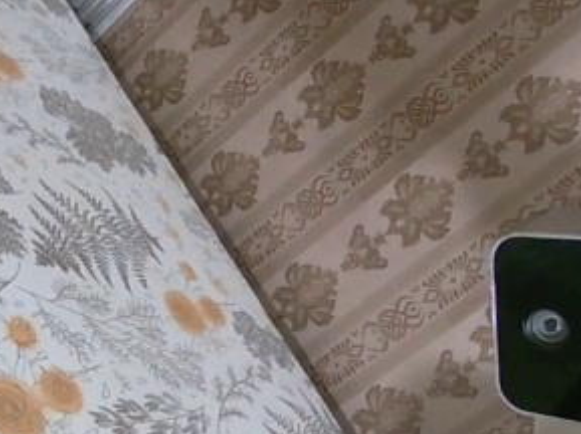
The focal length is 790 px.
the depth at pixel (x=224, y=127)? In centimetres, please.
80.5 cm
What's the distance from my viewpoint to pixel (x=557, y=1)? In centimetres, please.
68.4 cm
Guess how far pixel (x=187, y=242) is from the lens. In centimetres, please.
67.1 cm
Find the distance between pixel (x=511, y=97) and the camera. In centimetres, please.
69.3 cm
Give the 3D distance separating pixel (x=433, y=173) and pixel (x=455, y=280). In centimetres, please.
9.8 cm
